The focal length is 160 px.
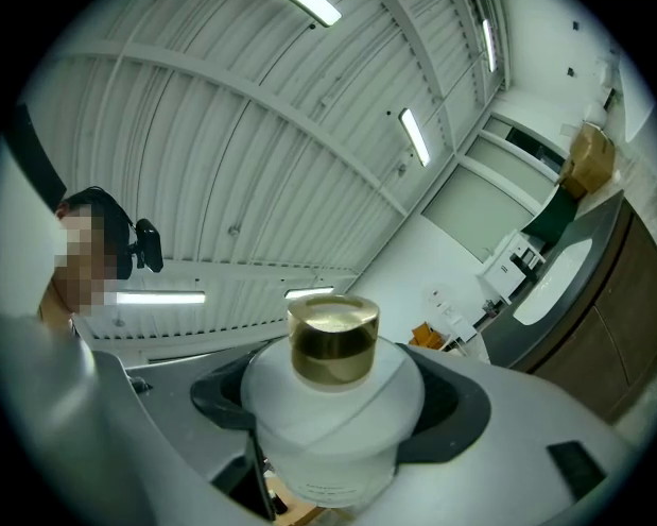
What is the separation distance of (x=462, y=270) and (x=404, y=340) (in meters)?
1.951

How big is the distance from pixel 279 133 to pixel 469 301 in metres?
3.917

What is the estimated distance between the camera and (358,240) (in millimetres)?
3325

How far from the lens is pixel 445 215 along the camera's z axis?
2.889m

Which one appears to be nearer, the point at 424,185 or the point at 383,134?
the point at 383,134

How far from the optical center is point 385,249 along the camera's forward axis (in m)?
3.756

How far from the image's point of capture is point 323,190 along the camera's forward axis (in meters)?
2.033

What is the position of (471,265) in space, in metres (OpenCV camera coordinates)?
(2.756, 0.032, 2.448)

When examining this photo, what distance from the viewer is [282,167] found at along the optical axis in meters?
1.553

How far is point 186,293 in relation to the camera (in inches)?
61.15

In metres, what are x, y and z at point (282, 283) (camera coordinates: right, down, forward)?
(-0.850, 0.374, 2.910)

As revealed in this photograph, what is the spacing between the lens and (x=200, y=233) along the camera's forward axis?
151.2 centimetres

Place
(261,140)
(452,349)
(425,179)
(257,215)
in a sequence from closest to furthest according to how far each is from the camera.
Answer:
(261,140)
(257,215)
(452,349)
(425,179)

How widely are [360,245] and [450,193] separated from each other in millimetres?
2364

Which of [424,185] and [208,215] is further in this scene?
[424,185]

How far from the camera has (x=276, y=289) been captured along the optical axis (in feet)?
9.723

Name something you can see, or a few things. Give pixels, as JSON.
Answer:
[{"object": "bottle", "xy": [336, 423]}]

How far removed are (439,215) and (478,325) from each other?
2395 mm
